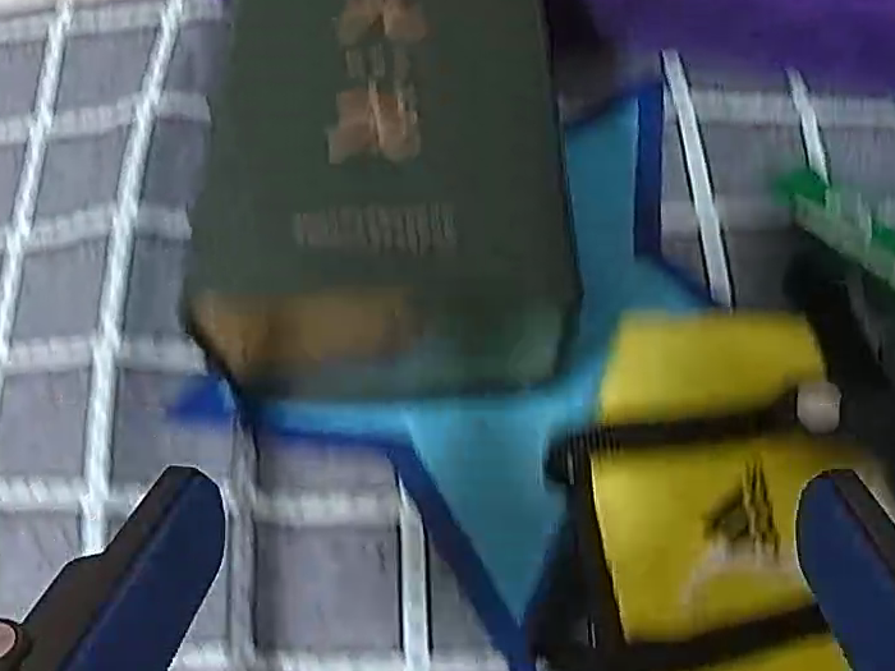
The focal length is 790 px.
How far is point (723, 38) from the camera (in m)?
0.24
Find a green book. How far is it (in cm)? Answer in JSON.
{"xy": [380, 220], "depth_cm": 14.8}
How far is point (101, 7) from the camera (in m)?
0.24
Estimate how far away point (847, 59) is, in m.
0.24
